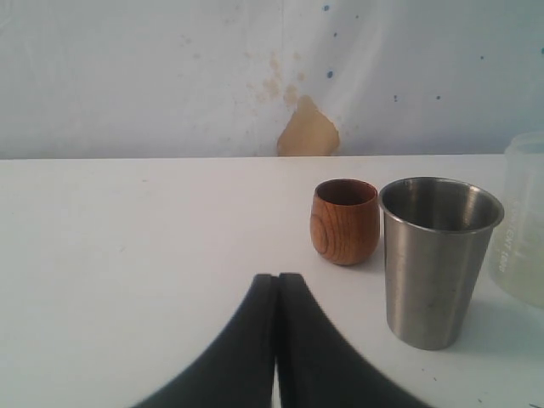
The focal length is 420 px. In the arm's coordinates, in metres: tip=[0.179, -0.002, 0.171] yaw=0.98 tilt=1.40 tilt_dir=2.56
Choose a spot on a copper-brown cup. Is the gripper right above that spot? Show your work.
Copper-brown cup: at (343, 221)
Going straight down, the gripper lands: below the image
Error right in the image: about 0.067 m
Error up in the image: about 0.247 m
Image right, in the arm's axes = (cos(yaw), sin(yaw)) = (cos(0.98), sin(0.98)) = (0.557, 0.830)
Image up, in the arm's axes = (-sin(yaw), cos(yaw)) = (-0.830, 0.557)
Move = error right * image right + error up * image up = 0.067 * (0.557, 0.830) + 0.247 * (-0.830, 0.557) = (-0.168, 0.193) m
New position = tip + move = (0.179, -0.002) + (-0.168, 0.193) = (0.011, 0.191) m
Length of the move = sqrt((-0.168)^2 + 0.193^2) = 0.256 m
Lined up (within 0.02 m)? 0.256 >= 0.02, so no
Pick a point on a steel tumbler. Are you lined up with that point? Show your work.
Steel tumbler: at (438, 254)
Going straight down, the gripper lands: below the image
Error right in the image: about 0.114 m
Error up in the image: about 0.143 m
Image right, in the arm's axes = (cos(yaw), sin(yaw)) = (cos(0.98), sin(0.98)) = (0.557, 0.830)
Image up, in the arm's axes = (-sin(yaw), cos(yaw)) = (-0.830, 0.557)
Move = error right * image right + error up * image up = 0.114 * (0.557, 0.830) + 0.143 * (-0.830, 0.557) = (-0.055, 0.174) m
New position = tip + move = (0.179, -0.002) + (-0.055, 0.174) = (0.124, 0.172) m
Length of the move = sqrt((-0.055)^2 + 0.174^2) = 0.182 m
Lined up (within 0.02 m)? 0.182 >= 0.02, so no
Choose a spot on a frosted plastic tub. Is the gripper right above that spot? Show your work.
Frosted plastic tub: at (527, 221)
Going straight down, the gripper lands: below the image
Error right in the image: about 0.216 m
Error up in the image: about 0.211 m
Image right, in the arm's axes = (cos(yaw), sin(yaw)) = (cos(0.98), sin(0.98)) = (0.557, 0.830)
Image up, in the arm's axes = (-sin(yaw), cos(yaw)) = (-0.830, 0.557)
Move = error right * image right + error up * image up = 0.216 * (0.557, 0.830) + 0.211 * (-0.830, 0.557) = (-0.055, 0.297) m
New position = tip + move = (0.179, -0.002) + (-0.055, 0.297) = (0.124, 0.295) m
Length of the move = sqrt((-0.055)^2 + 0.297^2) = 0.302 m
Lined up (within 0.02 m)? 0.302 >= 0.02, so no
